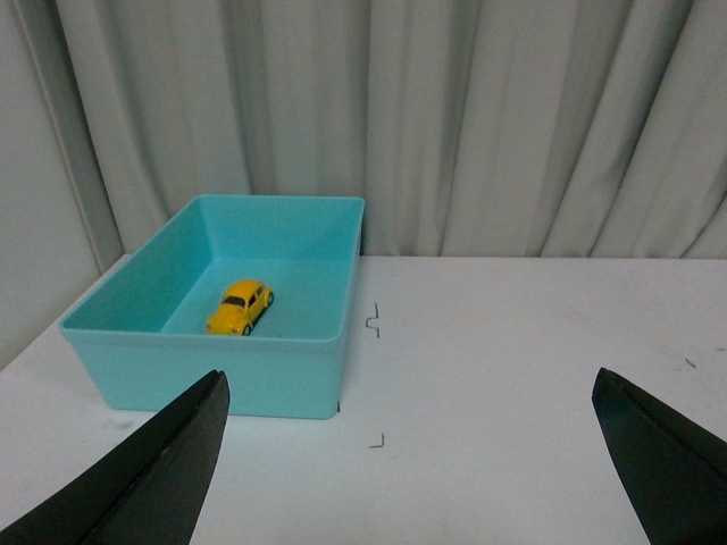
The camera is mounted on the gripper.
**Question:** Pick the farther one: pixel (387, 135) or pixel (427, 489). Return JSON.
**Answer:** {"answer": "pixel (387, 135)"}

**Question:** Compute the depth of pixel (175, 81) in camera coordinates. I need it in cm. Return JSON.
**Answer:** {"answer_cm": 50.9}

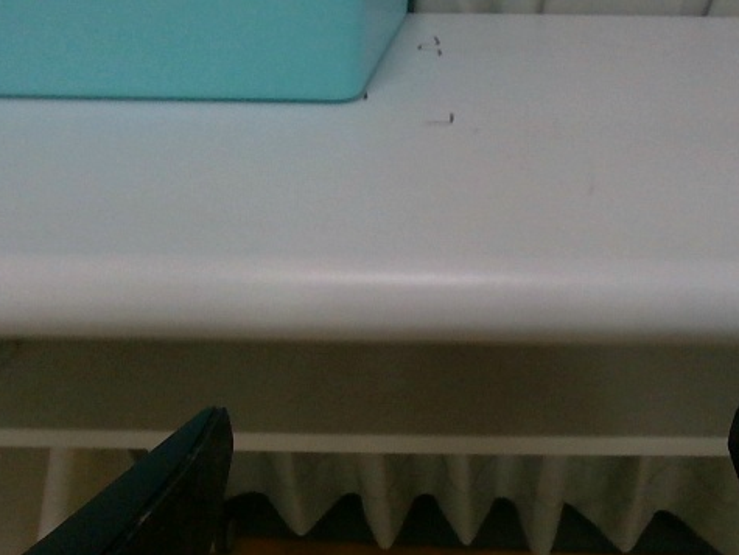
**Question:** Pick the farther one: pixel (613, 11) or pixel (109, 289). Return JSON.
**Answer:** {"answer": "pixel (613, 11)"}

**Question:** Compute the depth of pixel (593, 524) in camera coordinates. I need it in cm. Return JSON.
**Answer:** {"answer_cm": 86.6}

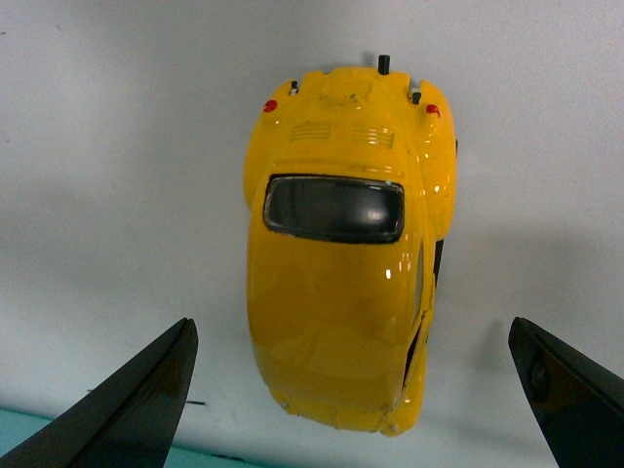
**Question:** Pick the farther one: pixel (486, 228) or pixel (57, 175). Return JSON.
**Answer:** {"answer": "pixel (57, 175)"}

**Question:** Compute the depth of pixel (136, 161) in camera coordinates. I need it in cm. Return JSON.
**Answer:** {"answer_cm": 12.2}

